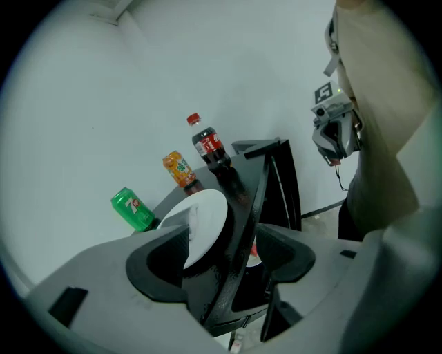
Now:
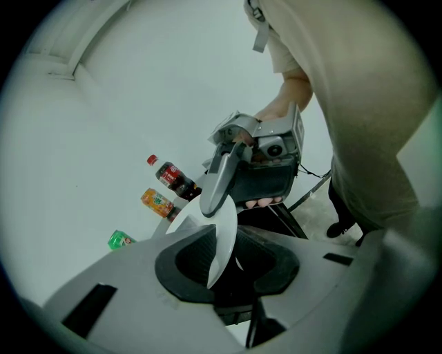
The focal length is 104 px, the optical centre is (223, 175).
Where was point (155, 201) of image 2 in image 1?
[178, 167]
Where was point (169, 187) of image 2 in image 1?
[203, 156]
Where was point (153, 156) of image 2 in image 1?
[196, 115]
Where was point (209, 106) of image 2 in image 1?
[258, 86]
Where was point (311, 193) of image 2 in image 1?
[321, 211]
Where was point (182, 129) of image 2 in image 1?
[222, 101]
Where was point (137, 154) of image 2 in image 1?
[166, 114]
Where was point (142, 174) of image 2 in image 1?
[166, 135]
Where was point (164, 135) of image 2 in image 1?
[201, 101]
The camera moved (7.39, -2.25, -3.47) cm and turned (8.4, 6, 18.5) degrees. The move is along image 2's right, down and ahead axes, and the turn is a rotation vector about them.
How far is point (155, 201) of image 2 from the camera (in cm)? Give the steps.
Match in image 1: (178, 167)
Lens distortion: too large to triangulate
Estimated depth ≈ 31.4 cm
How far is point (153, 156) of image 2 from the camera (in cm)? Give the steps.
Match in image 1: (196, 115)
Lens distortion: too large to triangulate
Estimated depth ≈ 25.7 cm
